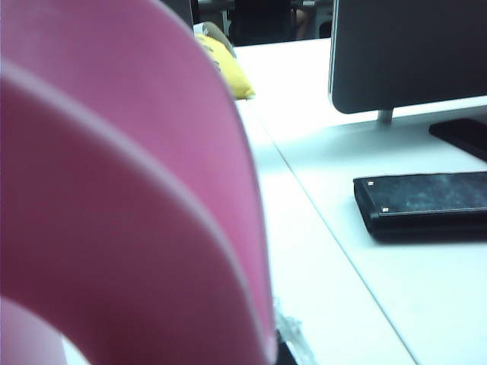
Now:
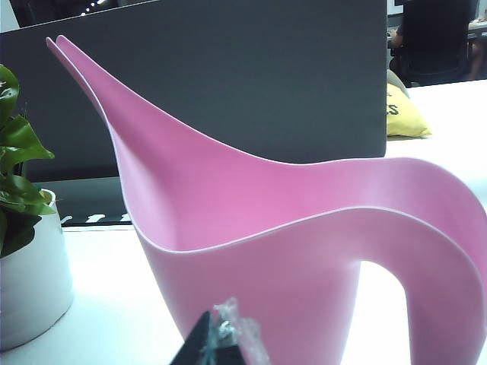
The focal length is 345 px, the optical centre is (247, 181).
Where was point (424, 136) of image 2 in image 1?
[248, 96]
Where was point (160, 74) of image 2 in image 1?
out of view
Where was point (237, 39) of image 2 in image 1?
out of view
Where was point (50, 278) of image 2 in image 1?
out of view
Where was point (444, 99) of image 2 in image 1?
[268, 58]
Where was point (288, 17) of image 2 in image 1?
out of view
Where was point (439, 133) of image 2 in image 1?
[262, 92]
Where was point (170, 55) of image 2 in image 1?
out of view
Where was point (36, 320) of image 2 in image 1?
out of view
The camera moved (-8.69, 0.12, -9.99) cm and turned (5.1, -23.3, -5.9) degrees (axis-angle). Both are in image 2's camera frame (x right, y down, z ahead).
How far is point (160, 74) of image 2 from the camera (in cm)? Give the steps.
Match in image 1: out of view, so can't triangulate
Estimated depth: about 63.1 cm
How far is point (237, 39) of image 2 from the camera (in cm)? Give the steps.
Match in image 1: out of view, so can't triangulate
Estimated depth: about 57.1 cm
